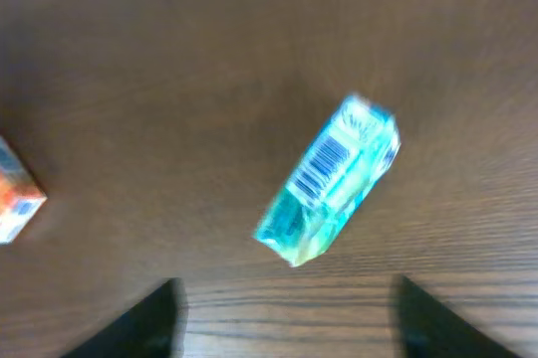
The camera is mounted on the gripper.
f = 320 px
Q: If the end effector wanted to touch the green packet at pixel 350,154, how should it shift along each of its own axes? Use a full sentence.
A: In the end effector's own frame, reaching the green packet at pixel 350,154 takes a move of 1.0 inches to the right, 0.9 inches up and 2.1 inches forward.
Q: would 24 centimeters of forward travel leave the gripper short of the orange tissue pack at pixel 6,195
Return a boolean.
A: false
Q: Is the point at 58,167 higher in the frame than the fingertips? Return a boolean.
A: True.
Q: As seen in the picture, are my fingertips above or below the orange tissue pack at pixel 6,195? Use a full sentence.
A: The fingertips appear below the orange tissue pack at pixel 6,195 in the picture.
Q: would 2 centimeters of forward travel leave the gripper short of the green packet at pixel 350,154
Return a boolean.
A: true
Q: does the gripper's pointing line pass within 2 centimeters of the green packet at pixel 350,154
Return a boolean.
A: false
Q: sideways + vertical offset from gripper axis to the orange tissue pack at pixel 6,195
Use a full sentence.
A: The sideways and vertical offset from the gripper's axis to the orange tissue pack at pixel 6,195 is 8.0 inches to the left and 1.6 inches down.
